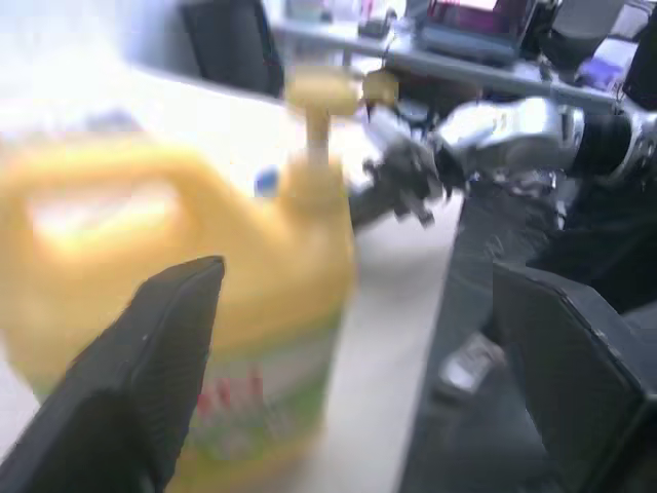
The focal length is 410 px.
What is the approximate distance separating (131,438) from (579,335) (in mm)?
75

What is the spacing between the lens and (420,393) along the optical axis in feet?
0.989

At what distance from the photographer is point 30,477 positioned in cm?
5.1

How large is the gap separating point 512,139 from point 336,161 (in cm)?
27.3

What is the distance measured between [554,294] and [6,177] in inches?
5.32

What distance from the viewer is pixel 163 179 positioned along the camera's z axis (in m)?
0.122

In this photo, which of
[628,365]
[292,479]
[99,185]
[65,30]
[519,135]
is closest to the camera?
[628,365]

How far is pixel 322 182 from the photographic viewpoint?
146mm

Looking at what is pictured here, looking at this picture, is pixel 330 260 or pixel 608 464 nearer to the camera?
pixel 608 464

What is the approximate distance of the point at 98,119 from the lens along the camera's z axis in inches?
26.00

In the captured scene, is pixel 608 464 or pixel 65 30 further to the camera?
pixel 65 30

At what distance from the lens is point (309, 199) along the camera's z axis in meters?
0.146

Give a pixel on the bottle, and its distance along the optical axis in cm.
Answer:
(269, 272), 13.8 cm

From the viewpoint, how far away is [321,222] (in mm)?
150

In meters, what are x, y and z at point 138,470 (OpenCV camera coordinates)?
(-0.031, 0.036, 0.065)

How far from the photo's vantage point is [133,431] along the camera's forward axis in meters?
0.063

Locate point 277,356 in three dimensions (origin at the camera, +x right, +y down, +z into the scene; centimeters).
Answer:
(-2.0, 4.2, 15.7)

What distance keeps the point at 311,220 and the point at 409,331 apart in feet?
0.761
